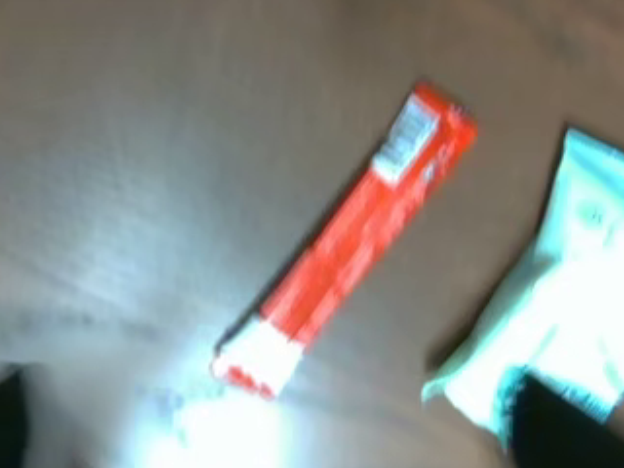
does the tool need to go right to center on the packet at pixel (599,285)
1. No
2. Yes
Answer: 2
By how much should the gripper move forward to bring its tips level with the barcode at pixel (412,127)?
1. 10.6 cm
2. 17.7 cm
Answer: 2
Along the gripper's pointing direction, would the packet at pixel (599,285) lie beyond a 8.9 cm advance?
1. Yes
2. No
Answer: 1
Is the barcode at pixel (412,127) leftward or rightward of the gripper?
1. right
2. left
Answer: 1
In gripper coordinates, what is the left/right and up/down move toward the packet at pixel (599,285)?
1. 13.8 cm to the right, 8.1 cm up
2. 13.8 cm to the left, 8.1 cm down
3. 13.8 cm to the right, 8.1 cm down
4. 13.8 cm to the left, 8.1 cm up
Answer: 3
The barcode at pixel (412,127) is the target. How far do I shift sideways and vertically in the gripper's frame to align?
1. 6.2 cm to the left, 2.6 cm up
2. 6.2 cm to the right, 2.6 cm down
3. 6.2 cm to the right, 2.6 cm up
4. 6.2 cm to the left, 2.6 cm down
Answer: 2
